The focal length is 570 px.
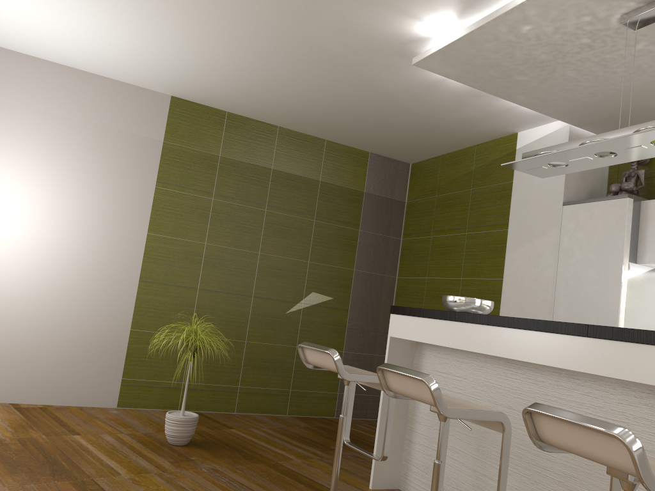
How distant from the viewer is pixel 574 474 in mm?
2490

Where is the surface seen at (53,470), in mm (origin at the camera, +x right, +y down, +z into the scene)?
(-1470, 1209, 3042)

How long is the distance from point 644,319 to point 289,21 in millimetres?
3024

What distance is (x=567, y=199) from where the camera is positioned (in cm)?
428

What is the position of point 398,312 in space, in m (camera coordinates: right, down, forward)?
(0.45, 0.42, 3.54)

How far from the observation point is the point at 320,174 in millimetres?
5709

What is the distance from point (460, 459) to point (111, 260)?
323 cm

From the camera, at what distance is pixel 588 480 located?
7.95 feet

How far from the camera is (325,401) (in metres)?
5.63

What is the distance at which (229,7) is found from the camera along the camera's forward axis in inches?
134

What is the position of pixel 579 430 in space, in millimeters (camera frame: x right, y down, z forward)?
(699, 513, 1571)

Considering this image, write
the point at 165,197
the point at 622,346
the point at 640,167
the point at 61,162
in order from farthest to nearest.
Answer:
the point at 165,197 > the point at 61,162 > the point at 640,167 > the point at 622,346

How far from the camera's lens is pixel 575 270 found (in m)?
4.05

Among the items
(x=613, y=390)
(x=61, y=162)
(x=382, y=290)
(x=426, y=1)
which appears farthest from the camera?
(x=382, y=290)

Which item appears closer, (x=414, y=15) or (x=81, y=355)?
(x=414, y=15)

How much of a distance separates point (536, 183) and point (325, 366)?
251 centimetres

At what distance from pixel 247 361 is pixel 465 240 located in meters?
2.30

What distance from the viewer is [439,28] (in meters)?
3.30

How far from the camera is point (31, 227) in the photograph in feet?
14.9

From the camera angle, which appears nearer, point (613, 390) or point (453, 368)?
point (613, 390)

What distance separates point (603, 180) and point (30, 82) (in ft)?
15.2

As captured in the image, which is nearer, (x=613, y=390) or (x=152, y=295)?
(x=613, y=390)

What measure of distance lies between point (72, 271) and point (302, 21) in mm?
2777
